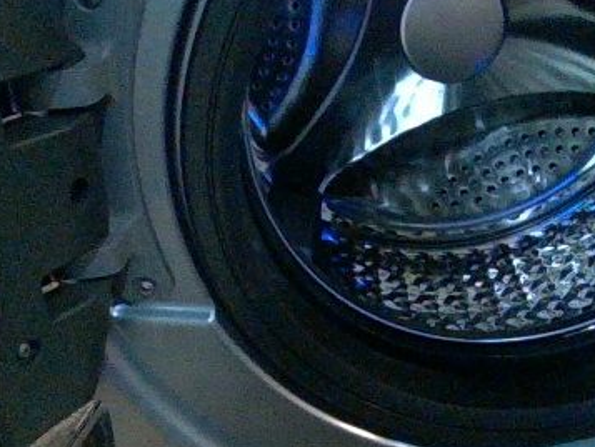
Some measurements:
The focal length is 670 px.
From the lens, pixel (469, 157) is about 31.1 in away.
The camera is separated from pixel (484, 107) by 30.1 in.
Measured from the camera, pixel (312, 229) is 29.9 in away.
The depth of pixel (262, 439) is 16.1 in.
In this photo, of pixel (185, 397) and pixel (7, 316), the more distant one is pixel (185, 397).
A straight line from pixel (185, 397) to pixel (469, 157) would be 20.1 in long.
The z-distance from the camera to pixel (309, 336) is 15.5 in.
